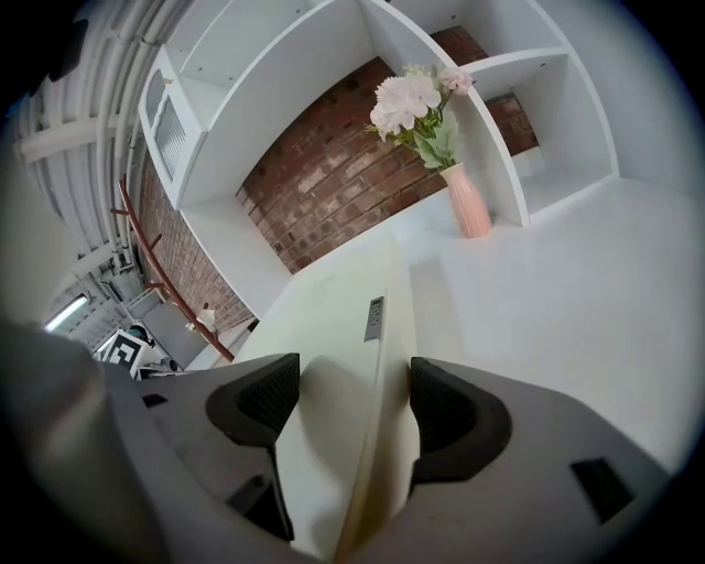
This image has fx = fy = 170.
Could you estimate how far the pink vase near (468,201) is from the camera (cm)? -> 23.4cm
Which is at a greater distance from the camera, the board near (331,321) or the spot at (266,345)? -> the spot at (266,345)
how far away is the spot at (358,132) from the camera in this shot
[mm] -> 422mm
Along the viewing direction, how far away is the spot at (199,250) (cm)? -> 92.3cm
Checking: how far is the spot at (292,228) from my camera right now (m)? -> 0.658m
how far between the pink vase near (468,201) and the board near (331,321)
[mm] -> 289mm
